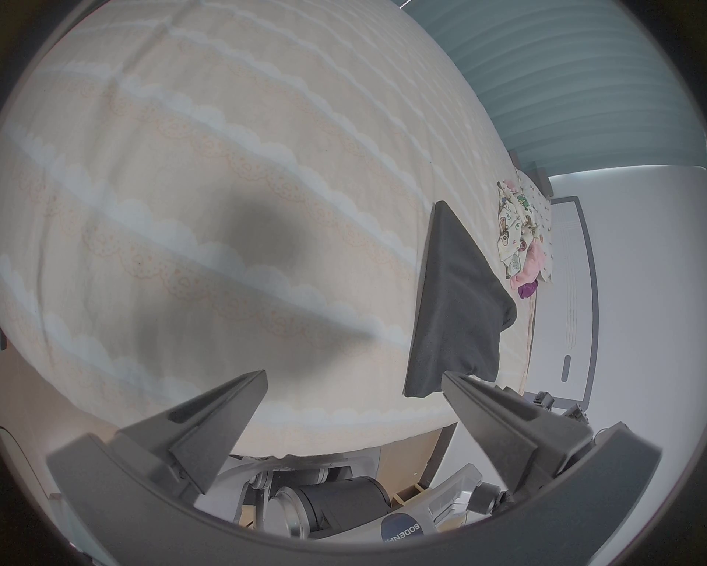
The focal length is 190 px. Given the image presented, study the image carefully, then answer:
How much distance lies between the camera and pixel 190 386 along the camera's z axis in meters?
0.075

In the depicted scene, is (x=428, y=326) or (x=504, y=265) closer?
(x=428, y=326)

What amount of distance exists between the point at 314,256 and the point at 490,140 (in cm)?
89.0

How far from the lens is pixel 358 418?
0.454 feet

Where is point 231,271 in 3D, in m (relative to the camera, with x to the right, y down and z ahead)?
(-0.065, -0.006, 0.092)

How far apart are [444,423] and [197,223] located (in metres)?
0.384

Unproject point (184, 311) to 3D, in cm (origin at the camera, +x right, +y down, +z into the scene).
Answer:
(-8.5, 1.4, 7.7)

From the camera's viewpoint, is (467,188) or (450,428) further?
(450,428)

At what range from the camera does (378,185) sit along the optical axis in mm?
159

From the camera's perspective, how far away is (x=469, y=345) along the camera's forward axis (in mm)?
236

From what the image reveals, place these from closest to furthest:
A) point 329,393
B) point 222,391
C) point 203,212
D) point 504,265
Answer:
point 222,391, point 203,212, point 329,393, point 504,265

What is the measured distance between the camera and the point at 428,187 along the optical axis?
0.209m

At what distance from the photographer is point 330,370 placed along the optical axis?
12.5 centimetres

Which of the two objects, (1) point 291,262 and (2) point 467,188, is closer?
(1) point 291,262

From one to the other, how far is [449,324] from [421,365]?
0.067 metres

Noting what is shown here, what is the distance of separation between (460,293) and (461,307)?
0.059 feet

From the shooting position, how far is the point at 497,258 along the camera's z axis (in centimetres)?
39.7

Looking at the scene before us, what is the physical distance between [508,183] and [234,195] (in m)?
0.856

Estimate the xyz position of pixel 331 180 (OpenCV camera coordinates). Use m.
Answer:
(-0.016, -0.076, 0.131)

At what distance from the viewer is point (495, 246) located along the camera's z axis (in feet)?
1.260

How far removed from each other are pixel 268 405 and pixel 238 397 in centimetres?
4.6

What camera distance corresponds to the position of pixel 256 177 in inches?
3.91

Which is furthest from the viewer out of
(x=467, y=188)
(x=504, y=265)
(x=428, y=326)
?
(x=504, y=265)
